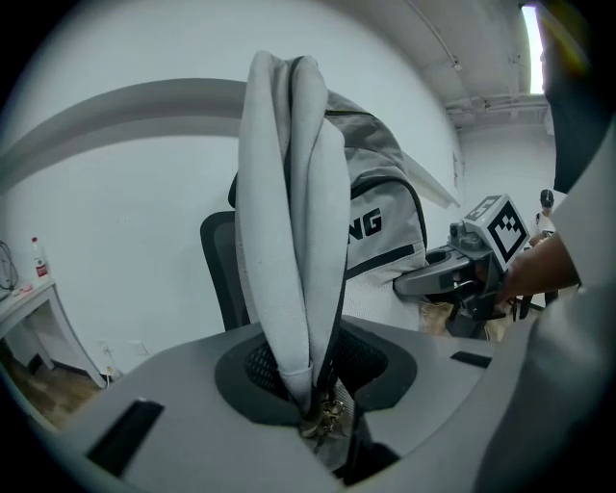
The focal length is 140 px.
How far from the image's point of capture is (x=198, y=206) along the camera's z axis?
0.462m

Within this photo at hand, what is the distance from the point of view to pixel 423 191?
53.42 inches

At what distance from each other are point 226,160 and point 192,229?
0.306 metres

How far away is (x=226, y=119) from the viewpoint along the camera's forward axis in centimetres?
45.3

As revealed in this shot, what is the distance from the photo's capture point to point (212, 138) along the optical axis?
445 mm

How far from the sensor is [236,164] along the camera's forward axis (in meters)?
0.510

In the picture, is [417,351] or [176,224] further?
[176,224]

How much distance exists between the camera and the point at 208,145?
1.457 ft

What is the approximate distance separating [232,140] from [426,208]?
6.355 feet

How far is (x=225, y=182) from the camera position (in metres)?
0.500

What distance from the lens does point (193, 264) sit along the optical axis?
1.519ft

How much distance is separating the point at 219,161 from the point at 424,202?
1.913m

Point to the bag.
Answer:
(384,226)

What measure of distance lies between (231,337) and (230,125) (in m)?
0.752

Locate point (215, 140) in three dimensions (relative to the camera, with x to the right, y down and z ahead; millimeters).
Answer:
(-386, -430, 452)

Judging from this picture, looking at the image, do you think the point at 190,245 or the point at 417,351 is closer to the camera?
the point at 417,351

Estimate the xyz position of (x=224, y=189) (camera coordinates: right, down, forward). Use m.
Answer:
(-0.333, -0.220, 0.501)
